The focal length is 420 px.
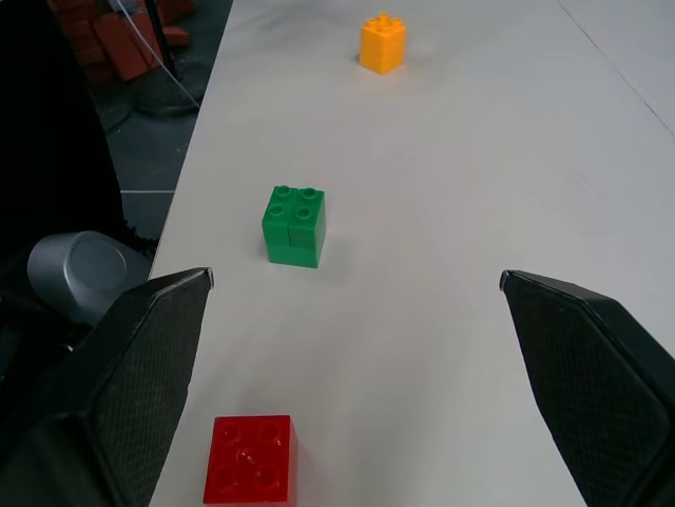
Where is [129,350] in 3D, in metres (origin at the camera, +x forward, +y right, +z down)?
(0.062, -0.030, 0.014)

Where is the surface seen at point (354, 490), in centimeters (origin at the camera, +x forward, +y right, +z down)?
(17.7, 1.0, 10.2)

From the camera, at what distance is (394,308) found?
0.233 metres

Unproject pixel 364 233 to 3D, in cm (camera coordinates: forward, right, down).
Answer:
(26.9, 2.1, -1.2)

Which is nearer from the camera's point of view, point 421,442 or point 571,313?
point 571,313

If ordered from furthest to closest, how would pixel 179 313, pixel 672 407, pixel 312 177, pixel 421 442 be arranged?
1. pixel 312 177
2. pixel 421 442
3. pixel 179 313
4. pixel 672 407

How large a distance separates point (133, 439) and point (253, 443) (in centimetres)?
10.6

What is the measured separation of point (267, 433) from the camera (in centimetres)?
16.1

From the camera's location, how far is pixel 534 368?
0.086 meters

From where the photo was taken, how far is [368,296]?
0.240m

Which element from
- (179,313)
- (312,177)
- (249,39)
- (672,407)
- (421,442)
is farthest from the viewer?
(249,39)

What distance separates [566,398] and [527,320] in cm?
1.9

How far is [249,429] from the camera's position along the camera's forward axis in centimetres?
16.2

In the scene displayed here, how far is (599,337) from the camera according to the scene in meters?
0.067

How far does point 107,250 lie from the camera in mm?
414

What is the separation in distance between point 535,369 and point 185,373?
2.85 inches

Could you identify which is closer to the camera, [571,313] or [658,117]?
[571,313]

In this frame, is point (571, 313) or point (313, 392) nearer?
point (571, 313)

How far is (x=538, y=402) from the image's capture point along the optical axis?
0.084m

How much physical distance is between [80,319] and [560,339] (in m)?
0.418

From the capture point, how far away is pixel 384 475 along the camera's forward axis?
18.0 cm

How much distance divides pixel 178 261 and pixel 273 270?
2.41 inches

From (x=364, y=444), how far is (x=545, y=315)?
5.19 inches
